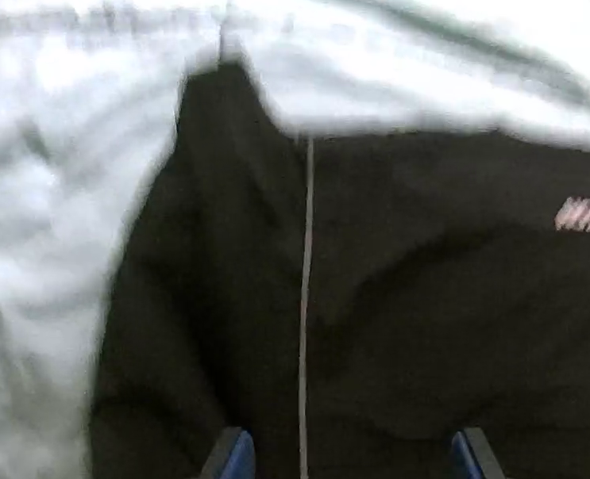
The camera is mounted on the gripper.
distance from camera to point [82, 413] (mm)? 204
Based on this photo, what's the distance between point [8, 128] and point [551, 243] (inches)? 12
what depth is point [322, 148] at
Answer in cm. 24
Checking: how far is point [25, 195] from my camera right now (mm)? 260
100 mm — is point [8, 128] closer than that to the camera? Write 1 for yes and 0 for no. 0
